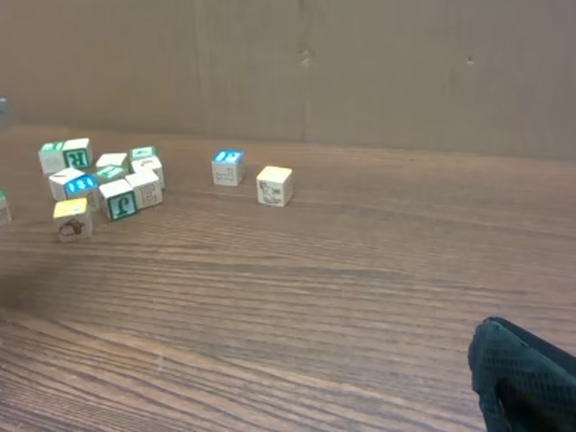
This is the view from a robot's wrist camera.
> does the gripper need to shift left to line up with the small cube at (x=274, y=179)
No.
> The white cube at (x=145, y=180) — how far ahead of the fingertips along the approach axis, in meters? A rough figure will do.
0.39 m.
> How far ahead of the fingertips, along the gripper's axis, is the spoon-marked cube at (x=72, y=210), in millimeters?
333 mm.
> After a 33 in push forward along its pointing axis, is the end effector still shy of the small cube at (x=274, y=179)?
No.
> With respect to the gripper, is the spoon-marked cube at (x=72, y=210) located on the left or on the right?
Left.
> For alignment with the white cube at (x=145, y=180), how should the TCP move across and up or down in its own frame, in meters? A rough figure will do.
Left by 0.11 m, down by 0.16 m.
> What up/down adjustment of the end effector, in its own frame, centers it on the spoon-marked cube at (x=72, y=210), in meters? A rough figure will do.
Down by 0.16 m.
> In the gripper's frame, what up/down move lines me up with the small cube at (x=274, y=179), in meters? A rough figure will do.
Down by 0.15 m.
